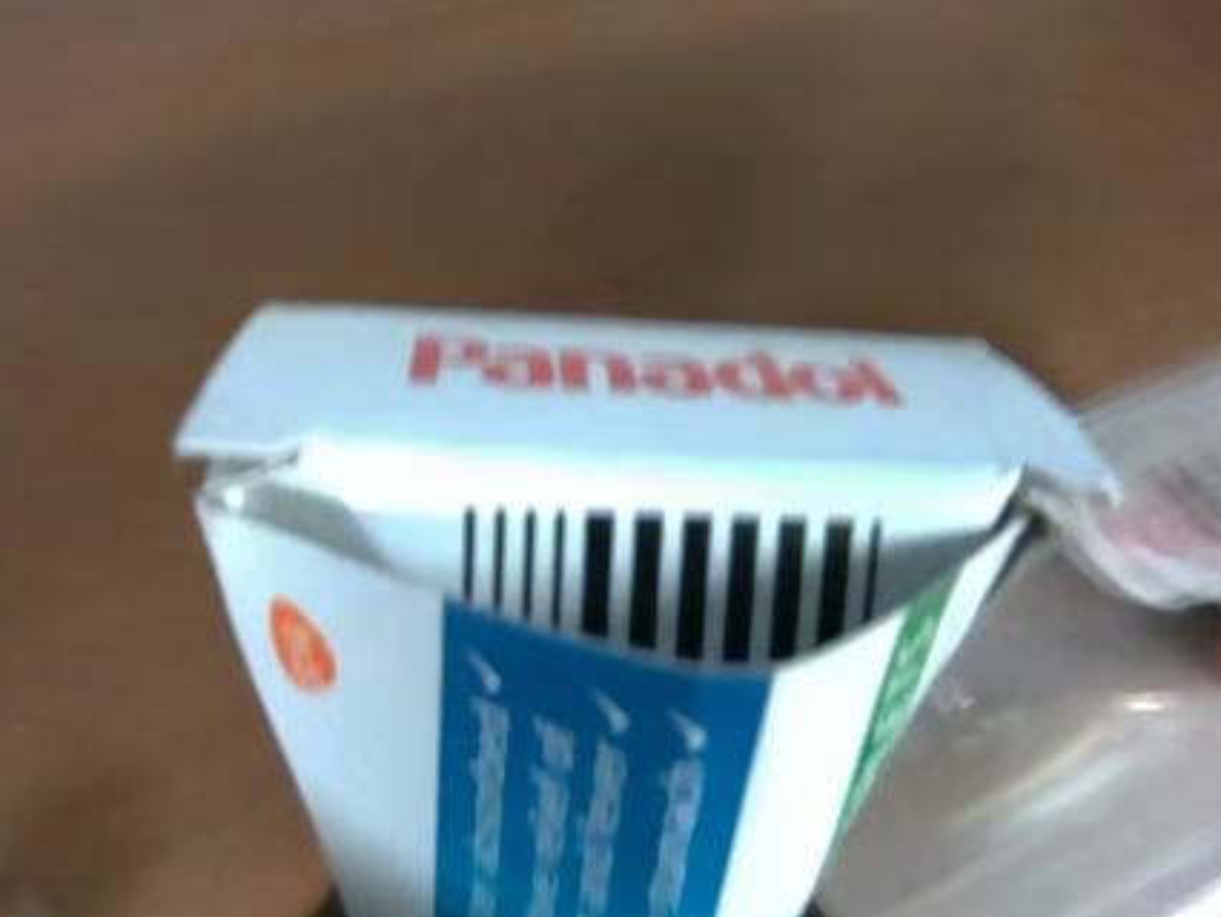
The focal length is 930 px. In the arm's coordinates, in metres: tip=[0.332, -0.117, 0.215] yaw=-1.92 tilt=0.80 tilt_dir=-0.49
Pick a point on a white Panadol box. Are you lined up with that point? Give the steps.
White Panadol box: at (614, 545)
Where the gripper would land if lowered vertically: (568, 844)
Gap right in the picture ≈ -0.003 m
Gap up in the picture ≈ 0.019 m
Picture right, in the arm's axes = (cos(yaw), sin(yaw)) = (cos(-1.92), sin(-1.92)) = (-0.342, -0.940)
Picture up, in the arm's axes = (-sin(yaw), cos(yaw)) = (0.940, -0.342)
Move = gap right × picture right + gap up × picture up = -0.003 × (-0.342, -0.940) + 0.019 × (0.940, -0.342) = (0.019, -0.004) m
New position = tip + move = (0.332, -0.117) + (0.019, -0.004) = (0.351, -0.121) m
Distance to move = √(0.019² + (-0.004)²) = 0.019 m
Lined up (within 0.02 m)? 0.019 < 0.02, so yes
